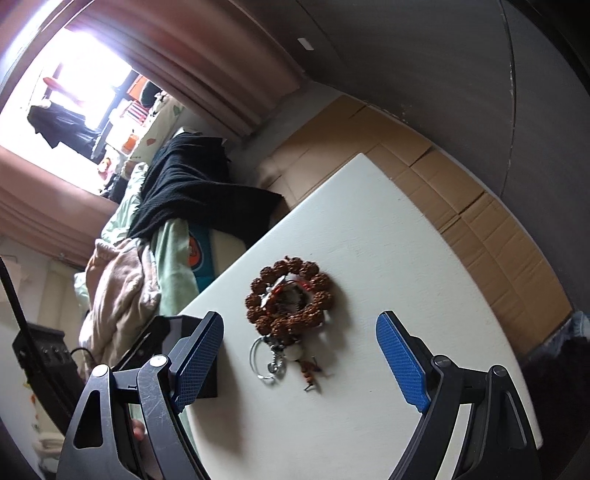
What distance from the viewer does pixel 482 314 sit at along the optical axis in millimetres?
125

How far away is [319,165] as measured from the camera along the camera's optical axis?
0.933 metres

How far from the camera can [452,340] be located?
0.135 metres

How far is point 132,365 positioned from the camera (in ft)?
0.403

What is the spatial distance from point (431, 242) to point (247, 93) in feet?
4.853

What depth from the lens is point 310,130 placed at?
106.2cm

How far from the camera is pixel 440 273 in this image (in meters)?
0.158

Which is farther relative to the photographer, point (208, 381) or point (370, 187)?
point (208, 381)

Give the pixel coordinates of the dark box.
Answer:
(210, 378)

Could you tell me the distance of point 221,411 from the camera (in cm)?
24.7

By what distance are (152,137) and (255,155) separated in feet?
2.596

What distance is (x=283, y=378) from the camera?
0.708ft

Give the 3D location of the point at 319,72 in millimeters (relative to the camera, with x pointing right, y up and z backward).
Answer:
(123, 1051, -1002)

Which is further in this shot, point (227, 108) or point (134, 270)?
point (227, 108)

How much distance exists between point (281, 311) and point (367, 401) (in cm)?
12.5

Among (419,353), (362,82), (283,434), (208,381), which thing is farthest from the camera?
(362,82)

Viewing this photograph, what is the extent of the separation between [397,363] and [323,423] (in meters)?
0.145

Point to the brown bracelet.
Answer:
(291, 295)

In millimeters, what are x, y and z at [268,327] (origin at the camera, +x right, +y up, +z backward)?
(-29, -72, -213)
